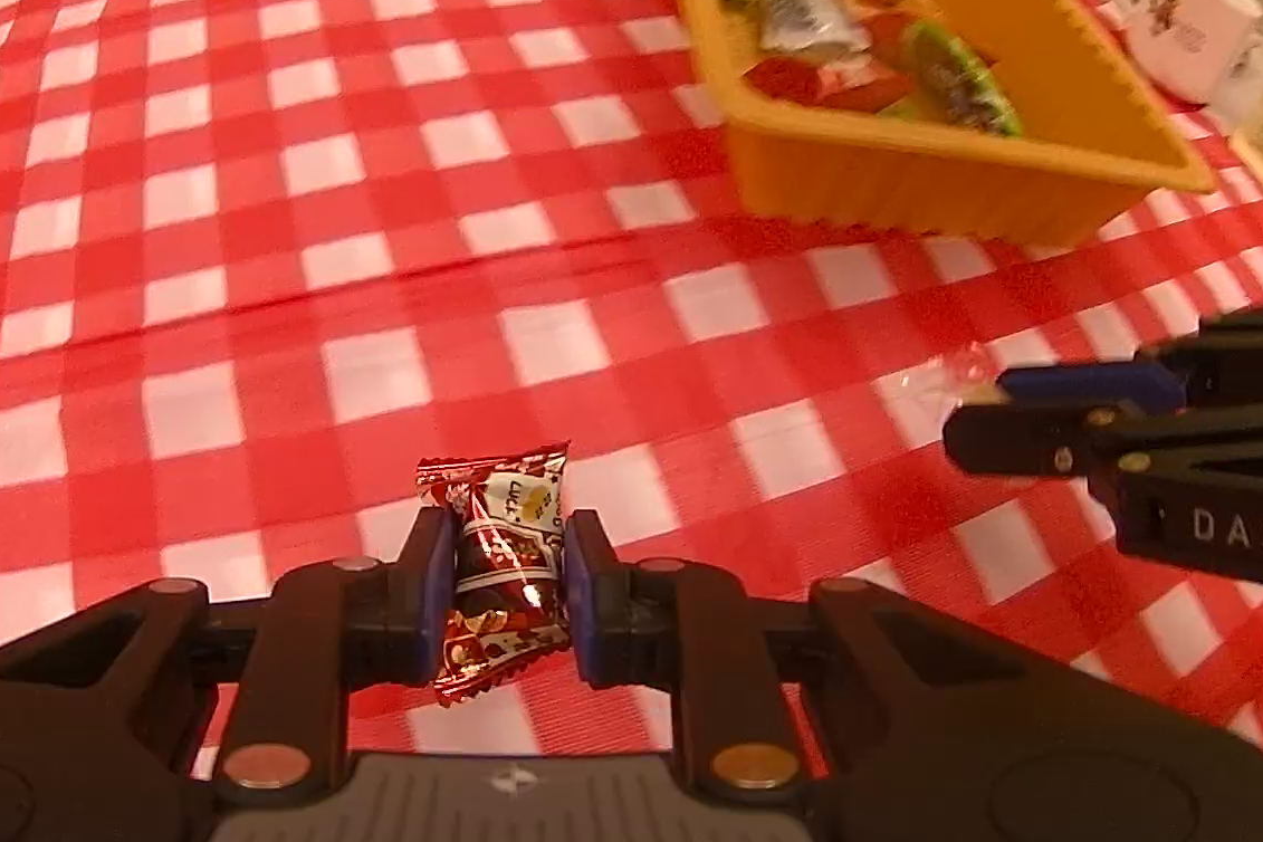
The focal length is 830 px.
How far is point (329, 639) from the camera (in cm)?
8.2
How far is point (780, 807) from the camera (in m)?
0.06
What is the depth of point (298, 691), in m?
0.07
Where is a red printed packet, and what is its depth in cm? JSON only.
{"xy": [506, 619], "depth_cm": 14.4}
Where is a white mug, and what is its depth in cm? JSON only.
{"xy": [1188, 13], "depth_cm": 36.2}
